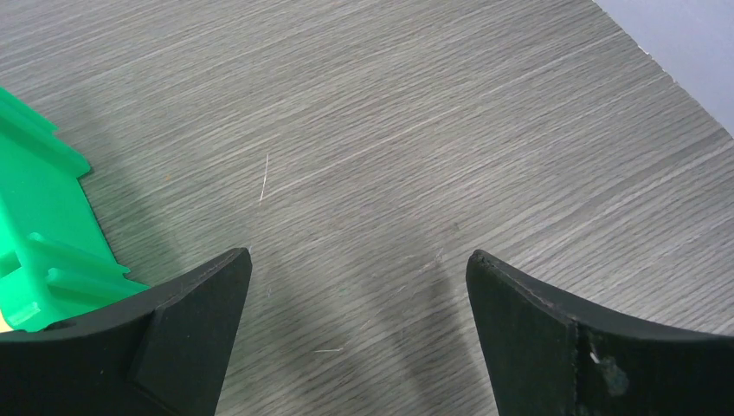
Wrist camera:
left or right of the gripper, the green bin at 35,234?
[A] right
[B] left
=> [B] left
